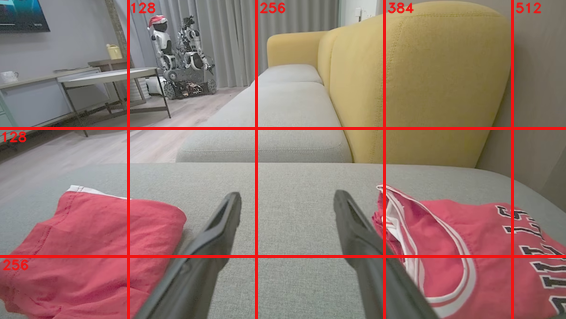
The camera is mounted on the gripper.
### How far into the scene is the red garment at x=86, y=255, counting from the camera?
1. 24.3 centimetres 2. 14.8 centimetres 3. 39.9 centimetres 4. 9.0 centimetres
1

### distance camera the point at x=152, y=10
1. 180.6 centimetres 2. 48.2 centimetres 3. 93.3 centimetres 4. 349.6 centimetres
4

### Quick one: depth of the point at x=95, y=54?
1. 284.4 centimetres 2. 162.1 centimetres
1

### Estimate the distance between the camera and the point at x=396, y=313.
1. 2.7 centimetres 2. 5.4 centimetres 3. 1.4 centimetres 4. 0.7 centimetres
2

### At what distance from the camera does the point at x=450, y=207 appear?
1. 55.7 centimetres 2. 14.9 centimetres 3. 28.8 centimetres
3

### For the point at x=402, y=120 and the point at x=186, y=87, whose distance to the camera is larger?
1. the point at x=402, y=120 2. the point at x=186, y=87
2

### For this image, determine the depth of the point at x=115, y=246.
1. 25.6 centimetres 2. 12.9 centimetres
1

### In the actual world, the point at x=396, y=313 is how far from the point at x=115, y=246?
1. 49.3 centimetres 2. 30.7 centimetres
2

